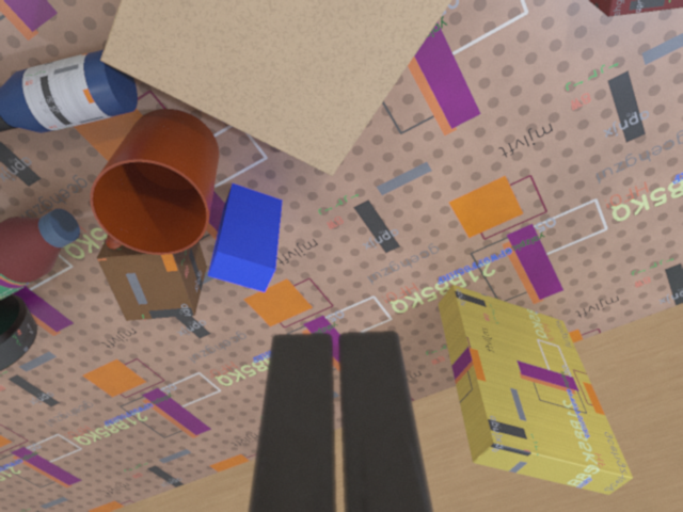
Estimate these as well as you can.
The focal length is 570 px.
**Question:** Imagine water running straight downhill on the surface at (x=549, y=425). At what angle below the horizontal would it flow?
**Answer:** 90°

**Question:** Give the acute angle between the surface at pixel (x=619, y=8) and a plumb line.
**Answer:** 90°

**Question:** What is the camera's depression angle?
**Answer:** 50°

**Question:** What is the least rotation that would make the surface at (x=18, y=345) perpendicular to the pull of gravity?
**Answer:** 68°

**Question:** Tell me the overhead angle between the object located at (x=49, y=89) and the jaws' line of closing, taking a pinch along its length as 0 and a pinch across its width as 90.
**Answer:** 12°

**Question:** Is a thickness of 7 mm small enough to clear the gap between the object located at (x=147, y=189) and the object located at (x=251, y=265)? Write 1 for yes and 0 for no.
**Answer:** 1

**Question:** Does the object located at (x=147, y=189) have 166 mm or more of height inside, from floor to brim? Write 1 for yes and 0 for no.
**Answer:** 0

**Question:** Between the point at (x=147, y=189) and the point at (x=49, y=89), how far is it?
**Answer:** 107 mm

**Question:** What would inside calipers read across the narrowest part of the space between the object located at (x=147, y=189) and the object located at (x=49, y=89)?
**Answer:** 12 mm

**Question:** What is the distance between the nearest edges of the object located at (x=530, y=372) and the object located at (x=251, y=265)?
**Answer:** 189 mm

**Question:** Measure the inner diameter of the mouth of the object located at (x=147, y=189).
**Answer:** 77 mm

